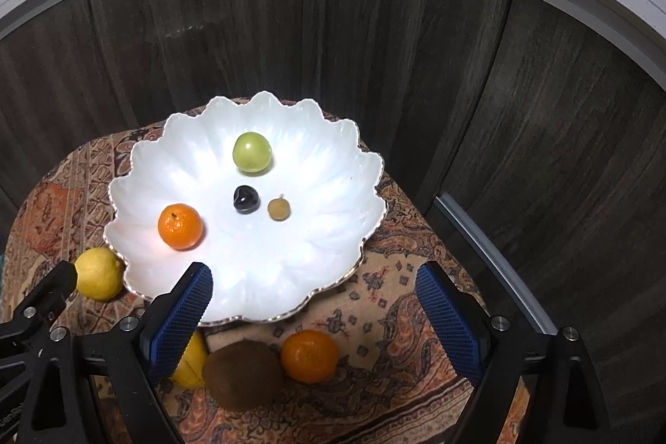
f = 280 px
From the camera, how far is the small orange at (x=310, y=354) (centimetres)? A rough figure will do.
19 centimetres.

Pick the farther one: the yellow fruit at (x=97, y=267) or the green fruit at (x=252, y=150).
The green fruit.

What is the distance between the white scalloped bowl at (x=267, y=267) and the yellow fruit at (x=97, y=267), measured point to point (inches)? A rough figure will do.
7 inches.

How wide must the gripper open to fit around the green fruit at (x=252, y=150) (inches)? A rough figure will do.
2 inches.

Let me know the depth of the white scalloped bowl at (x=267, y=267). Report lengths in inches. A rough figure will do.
10 inches.

